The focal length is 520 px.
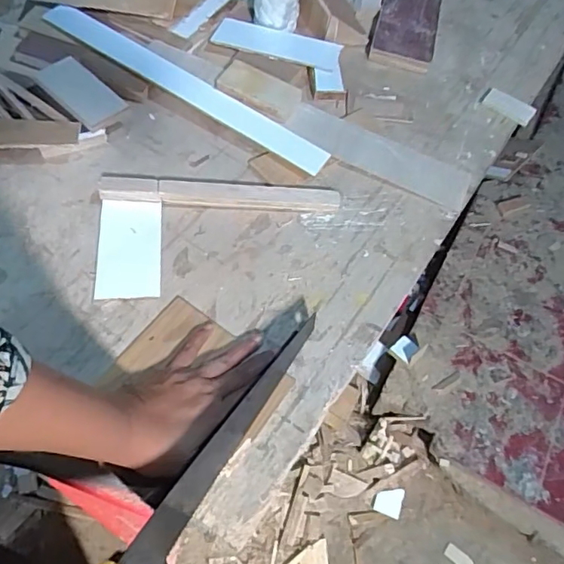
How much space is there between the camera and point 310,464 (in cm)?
109.6

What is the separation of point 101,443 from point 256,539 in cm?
76.6

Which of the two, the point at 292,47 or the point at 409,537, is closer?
the point at 292,47

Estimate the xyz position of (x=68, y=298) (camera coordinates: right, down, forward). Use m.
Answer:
(-0.215, 0.016, 0.530)

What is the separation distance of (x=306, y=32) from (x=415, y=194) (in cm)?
31.2

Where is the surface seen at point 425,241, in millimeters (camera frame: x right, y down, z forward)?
(167, -47, 611)

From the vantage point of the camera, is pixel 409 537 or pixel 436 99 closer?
pixel 436 99

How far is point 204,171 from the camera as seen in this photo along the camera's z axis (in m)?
0.63

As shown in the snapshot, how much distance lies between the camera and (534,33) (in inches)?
33.07

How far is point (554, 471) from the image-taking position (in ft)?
3.42

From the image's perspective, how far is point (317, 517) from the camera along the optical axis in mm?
1068

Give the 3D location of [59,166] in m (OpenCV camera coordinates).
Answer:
(-0.259, -0.135, 0.612)

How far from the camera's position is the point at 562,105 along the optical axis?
5.403ft

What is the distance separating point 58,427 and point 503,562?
3.370 ft

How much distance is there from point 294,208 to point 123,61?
11.87 inches

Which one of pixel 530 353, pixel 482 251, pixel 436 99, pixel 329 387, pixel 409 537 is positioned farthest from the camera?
pixel 482 251

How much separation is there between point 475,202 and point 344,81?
2.727ft

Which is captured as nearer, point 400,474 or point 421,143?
point 421,143

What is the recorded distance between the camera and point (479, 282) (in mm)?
1294

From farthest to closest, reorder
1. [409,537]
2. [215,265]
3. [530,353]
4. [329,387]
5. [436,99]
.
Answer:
[530,353] > [409,537] > [436,99] > [215,265] > [329,387]

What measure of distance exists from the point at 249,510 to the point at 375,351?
828mm

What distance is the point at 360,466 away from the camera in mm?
1119

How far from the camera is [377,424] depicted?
44.16 inches
